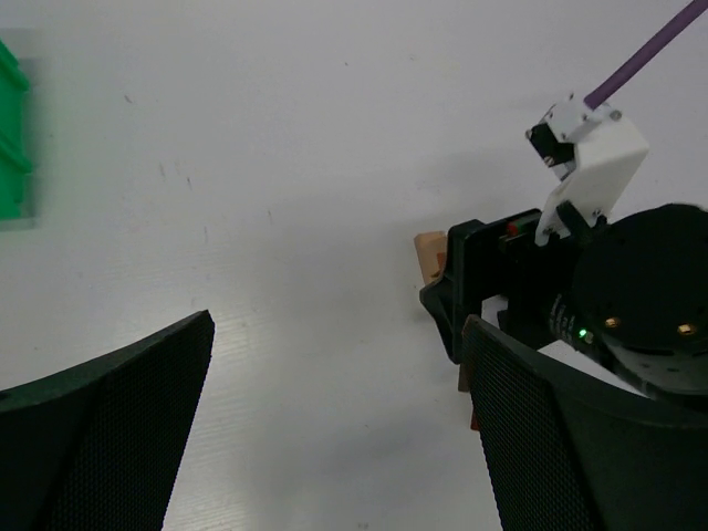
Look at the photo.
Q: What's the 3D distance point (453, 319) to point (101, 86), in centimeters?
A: Taking depth into account, point (453, 319) and point (101, 86) are 42.4 cm apart.
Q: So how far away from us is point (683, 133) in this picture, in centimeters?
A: In camera coordinates, point (683, 133) has a depth of 56.3 cm.
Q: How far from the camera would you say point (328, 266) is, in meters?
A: In camera coordinates, point (328, 266) has a depth of 0.433 m.
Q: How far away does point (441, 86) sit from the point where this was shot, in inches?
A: Along the camera's viewing axis, point (441, 86) is 20.3 in out.
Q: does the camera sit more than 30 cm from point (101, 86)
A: yes
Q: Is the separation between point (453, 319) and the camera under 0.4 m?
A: yes
